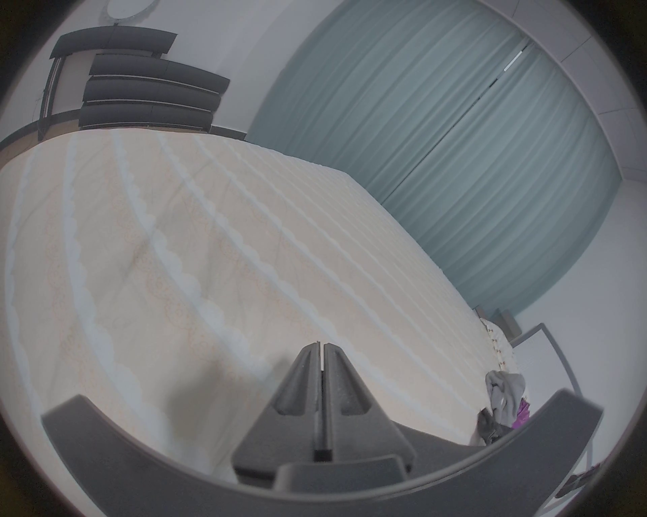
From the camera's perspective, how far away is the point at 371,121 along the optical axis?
1.138 m

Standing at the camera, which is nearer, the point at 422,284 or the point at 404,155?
the point at 422,284

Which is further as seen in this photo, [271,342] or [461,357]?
[461,357]

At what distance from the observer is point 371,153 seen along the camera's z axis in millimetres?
1237

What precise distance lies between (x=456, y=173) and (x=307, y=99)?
1.444 metres

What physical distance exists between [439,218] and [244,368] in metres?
1.498

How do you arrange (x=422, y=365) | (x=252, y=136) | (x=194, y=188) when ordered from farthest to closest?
(x=252, y=136) > (x=422, y=365) > (x=194, y=188)

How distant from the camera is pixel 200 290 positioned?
0.405ft

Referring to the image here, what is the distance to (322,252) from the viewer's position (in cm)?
27.2

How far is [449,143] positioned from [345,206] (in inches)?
46.38

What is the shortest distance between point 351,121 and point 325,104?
0.314 m

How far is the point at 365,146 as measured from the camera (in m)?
1.237

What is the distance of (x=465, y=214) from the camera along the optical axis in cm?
108.4

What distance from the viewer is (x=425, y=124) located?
980 mm

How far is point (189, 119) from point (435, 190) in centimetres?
218.3

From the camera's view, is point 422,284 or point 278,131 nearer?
point 422,284

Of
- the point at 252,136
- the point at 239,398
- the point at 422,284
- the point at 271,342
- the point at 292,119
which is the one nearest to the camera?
the point at 239,398

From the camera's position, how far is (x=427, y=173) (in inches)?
43.80

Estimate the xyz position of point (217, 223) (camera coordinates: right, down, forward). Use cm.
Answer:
(-11.9, -4.1, 17.9)

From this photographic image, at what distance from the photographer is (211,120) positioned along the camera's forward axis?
4.124 feet

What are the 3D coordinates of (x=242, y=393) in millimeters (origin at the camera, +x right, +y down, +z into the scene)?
(-55, 93, 96)

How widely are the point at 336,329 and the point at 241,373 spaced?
0.111 m

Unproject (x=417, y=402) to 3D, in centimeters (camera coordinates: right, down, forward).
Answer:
(12.7, 19.3, 17.6)
